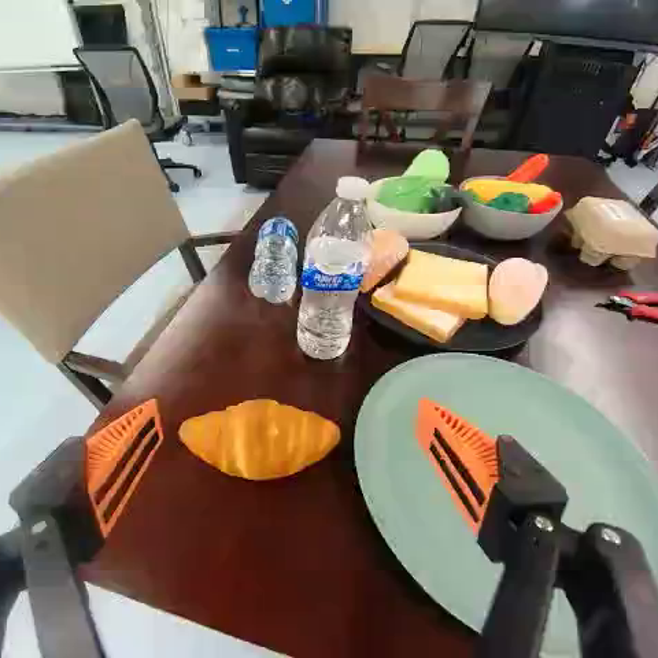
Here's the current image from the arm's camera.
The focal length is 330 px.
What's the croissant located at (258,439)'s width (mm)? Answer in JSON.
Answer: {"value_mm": 65}
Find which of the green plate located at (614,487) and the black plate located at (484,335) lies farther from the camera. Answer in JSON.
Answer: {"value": "black plate"}
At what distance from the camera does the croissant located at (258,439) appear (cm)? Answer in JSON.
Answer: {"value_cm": 26.7}
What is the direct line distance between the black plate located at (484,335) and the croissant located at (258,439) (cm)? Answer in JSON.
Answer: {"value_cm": 31.4}
